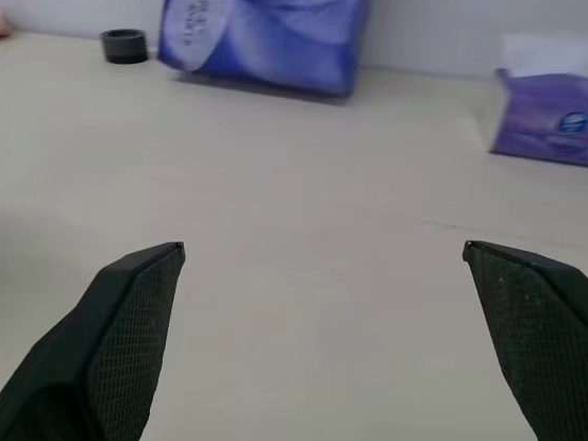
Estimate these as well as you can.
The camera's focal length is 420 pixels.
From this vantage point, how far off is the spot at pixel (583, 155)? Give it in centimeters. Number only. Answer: 40.0
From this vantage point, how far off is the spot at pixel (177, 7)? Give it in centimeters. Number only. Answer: 51.3
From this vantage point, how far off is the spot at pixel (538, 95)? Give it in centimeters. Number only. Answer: 39.4
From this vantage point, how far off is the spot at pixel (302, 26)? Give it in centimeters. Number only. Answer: 48.1
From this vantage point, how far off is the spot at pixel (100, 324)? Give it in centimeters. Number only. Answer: 6.3
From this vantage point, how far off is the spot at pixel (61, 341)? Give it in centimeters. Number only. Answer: 6.1
